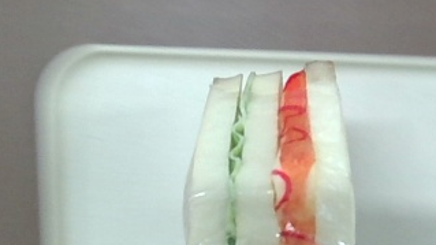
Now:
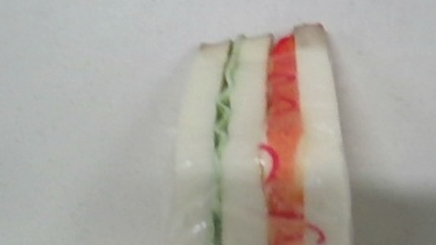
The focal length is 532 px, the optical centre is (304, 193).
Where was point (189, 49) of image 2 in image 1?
hidden
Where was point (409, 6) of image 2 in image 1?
out of view
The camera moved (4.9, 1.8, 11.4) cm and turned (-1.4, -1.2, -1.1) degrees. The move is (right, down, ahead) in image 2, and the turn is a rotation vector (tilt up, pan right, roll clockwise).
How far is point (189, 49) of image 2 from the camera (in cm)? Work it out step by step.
Match in image 1: hidden, so can't triangulate
Depth ~ 19.5 cm
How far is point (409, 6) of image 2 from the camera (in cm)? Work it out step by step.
Match in image 1: out of view, so can't triangulate
Depth ~ 19.1 cm
